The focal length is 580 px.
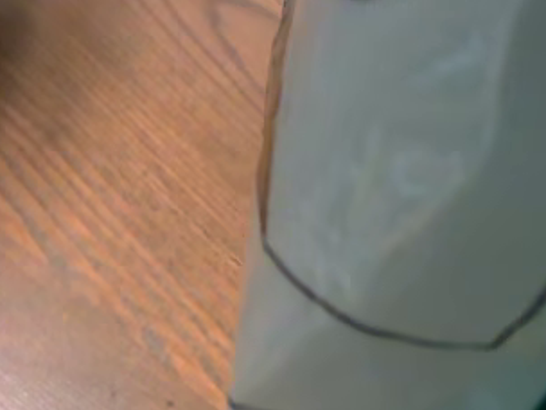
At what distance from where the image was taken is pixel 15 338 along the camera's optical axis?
1.316ft

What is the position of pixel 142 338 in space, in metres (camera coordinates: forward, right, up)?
(0.415, -0.089, -0.094)

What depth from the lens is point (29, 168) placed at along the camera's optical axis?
439 millimetres

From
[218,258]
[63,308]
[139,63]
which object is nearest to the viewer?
[63,308]

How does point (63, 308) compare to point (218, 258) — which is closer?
point (63, 308)

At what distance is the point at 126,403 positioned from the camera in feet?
1.313

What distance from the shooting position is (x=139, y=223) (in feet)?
1.446

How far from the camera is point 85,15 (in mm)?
485

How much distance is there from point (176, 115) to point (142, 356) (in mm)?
186

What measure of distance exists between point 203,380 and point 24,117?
0.753 ft

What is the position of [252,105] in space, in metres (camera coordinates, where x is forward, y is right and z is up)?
(0.489, -0.015, 0.081)

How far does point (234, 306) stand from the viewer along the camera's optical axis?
0.435 metres

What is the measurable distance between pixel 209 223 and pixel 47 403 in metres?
0.163

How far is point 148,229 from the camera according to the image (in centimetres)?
44.1

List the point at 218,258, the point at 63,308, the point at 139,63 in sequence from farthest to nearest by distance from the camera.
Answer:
the point at 139,63 → the point at 218,258 → the point at 63,308

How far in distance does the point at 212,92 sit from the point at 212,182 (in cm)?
7.7

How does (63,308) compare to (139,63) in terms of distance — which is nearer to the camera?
(63,308)

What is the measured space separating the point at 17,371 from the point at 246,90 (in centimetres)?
26.8

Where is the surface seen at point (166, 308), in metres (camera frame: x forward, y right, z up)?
(0.425, -0.075, -0.074)

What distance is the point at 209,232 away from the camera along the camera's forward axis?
449 mm

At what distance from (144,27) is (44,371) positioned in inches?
10.74

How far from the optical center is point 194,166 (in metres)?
0.463

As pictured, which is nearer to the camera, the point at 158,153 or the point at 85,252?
the point at 85,252
